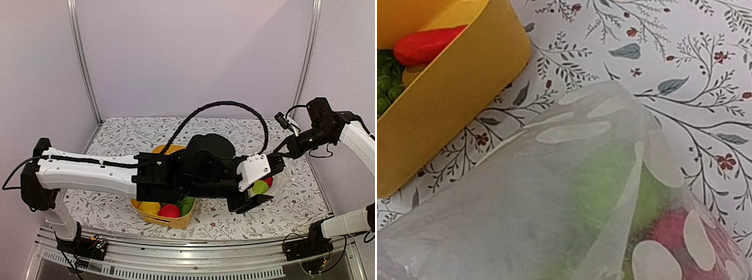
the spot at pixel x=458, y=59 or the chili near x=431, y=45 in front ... spot at pixel x=458, y=59
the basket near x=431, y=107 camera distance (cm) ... 31.4
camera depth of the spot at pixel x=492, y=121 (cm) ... 38.2
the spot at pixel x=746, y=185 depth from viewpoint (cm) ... 27.7
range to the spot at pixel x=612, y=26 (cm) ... 36.9
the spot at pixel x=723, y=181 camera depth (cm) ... 28.5
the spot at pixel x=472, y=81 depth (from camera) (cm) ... 33.0
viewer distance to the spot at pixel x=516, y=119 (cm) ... 37.3
